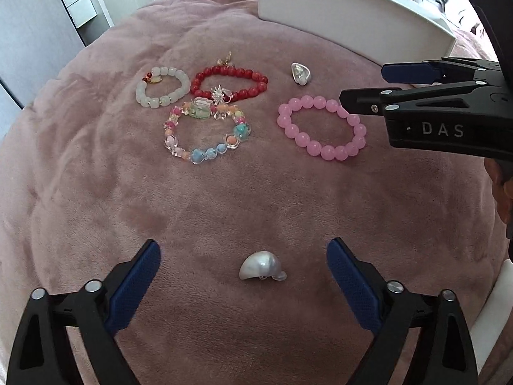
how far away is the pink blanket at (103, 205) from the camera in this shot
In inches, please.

The camera is 5.8 inches from the pink blanket at (103, 205).

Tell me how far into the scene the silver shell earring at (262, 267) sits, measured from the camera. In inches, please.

Its depth is about 4.7 inches.

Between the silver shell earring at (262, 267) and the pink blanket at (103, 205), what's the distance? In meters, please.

Roughly 0.127 meters in a straight line.

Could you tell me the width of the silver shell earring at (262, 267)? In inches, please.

It measures about 0.9 inches.

